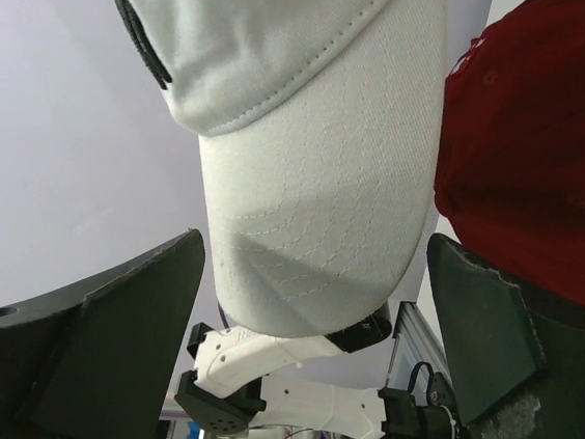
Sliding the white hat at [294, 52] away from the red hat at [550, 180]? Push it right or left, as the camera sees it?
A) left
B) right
A) left
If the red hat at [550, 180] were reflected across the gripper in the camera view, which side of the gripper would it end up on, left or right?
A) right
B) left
B) left
